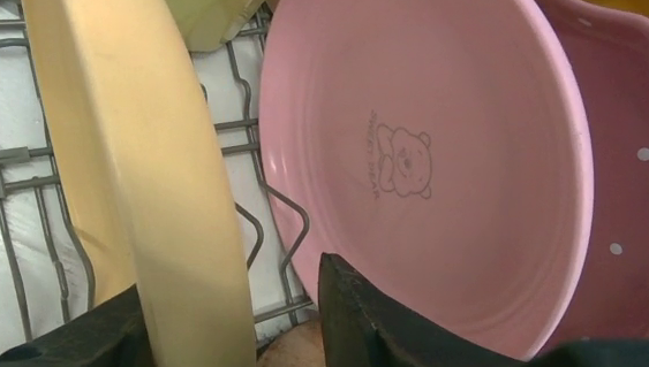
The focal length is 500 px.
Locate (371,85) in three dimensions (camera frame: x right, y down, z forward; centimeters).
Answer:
(2.1, -4.4, 23.3)

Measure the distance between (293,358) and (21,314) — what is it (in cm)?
13.4

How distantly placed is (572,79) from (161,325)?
0.126 meters

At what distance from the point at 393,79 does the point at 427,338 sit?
0.155 metres

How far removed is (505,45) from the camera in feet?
0.527

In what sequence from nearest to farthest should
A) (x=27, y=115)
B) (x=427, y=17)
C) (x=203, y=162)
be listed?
1. (x=203, y=162)
2. (x=427, y=17)
3. (x=27, y=115)

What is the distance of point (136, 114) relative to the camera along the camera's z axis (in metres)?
0.073

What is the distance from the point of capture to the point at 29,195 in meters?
0.237

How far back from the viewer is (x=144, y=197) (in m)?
0.073

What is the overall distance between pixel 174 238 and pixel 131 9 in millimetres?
37

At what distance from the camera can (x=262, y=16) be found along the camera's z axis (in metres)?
0.315

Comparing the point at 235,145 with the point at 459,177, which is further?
the point at 235,145

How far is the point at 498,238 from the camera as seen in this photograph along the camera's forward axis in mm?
186

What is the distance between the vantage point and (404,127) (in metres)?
0.222

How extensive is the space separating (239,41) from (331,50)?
9.3 cm

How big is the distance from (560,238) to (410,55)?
0.304 ft

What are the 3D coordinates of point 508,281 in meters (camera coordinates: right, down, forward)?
(0.064, 0.034, 0.182)

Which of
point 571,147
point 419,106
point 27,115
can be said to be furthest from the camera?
point 27,115

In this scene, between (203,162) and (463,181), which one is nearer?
(203,162)

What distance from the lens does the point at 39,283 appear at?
23.2cm

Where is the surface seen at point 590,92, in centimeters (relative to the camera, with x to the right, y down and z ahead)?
(12.0, -4.1, 24.3)

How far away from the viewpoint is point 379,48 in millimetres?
222
